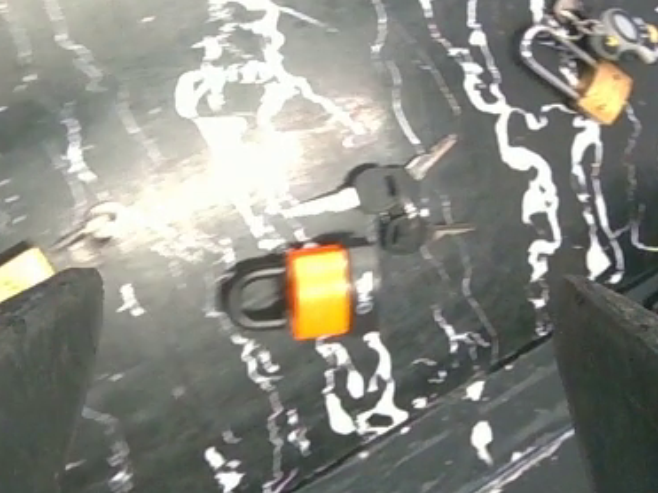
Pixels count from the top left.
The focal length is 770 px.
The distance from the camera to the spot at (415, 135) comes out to 0.387 meters.
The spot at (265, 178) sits 0.361 meters from the camera.
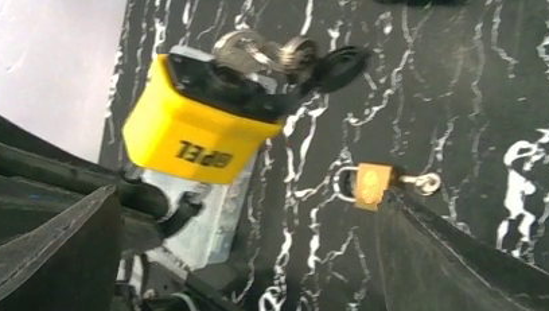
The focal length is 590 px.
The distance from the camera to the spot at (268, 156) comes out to 0.568 meters.
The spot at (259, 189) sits 0.576 meters from the camera.
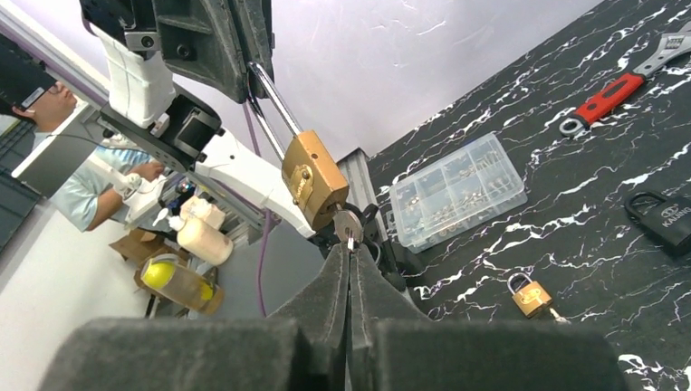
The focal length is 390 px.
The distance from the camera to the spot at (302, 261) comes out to 0.798 meters.
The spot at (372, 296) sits 0.091 meters from the camera.
